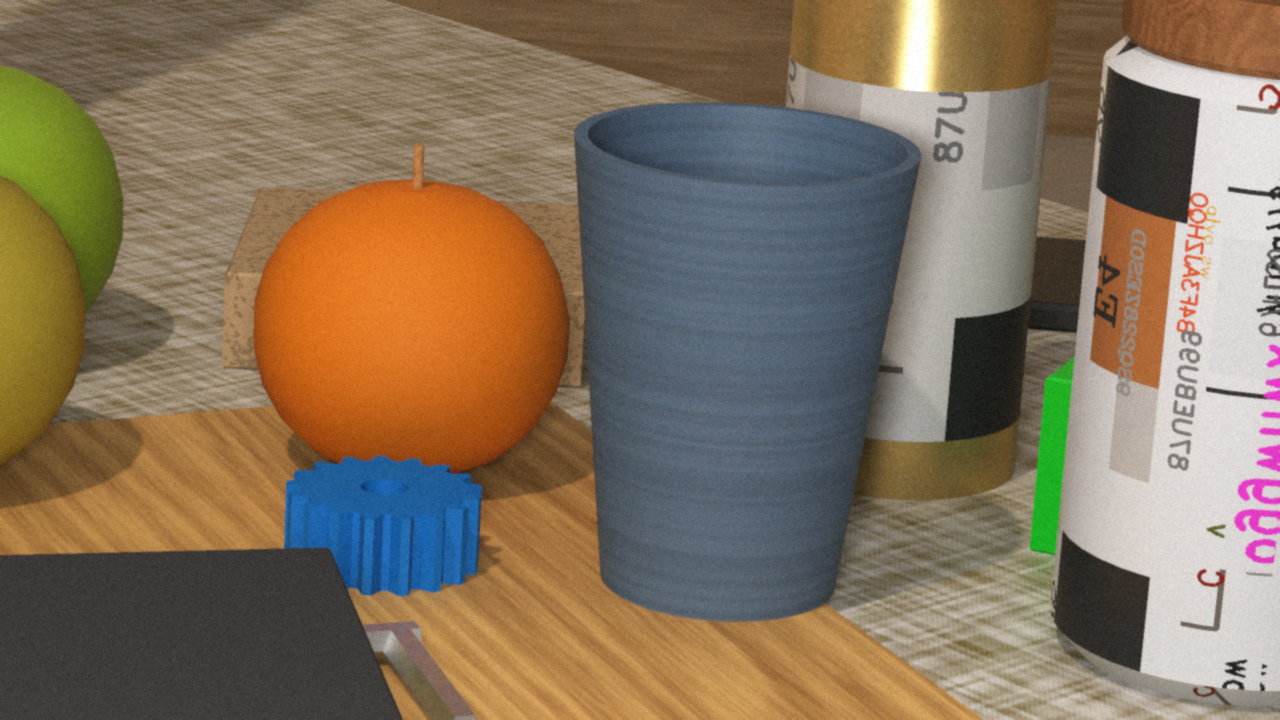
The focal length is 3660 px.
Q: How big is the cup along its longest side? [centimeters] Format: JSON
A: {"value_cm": 11.9}
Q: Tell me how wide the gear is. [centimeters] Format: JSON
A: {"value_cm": 4.3}
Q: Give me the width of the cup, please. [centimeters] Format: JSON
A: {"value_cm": 6.3}
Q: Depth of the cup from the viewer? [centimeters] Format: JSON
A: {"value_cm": 77.2}
